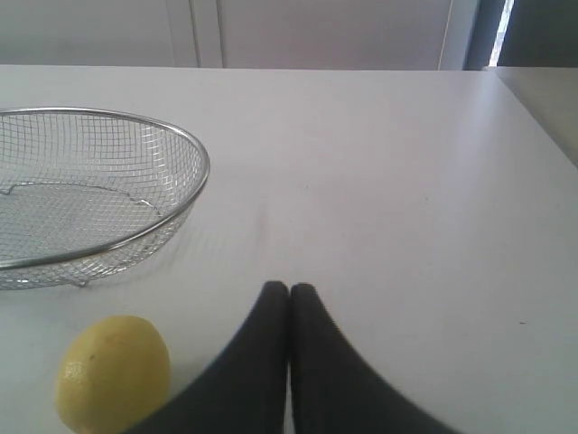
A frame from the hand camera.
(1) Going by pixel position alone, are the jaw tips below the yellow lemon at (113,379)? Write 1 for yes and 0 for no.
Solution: 0.
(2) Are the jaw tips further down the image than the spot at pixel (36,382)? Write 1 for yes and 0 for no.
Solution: 0.
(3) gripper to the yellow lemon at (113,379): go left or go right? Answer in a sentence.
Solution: To line up with the yellow lemon at (113,379), the gripper must shift left.
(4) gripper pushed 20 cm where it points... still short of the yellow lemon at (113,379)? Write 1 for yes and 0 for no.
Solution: 0
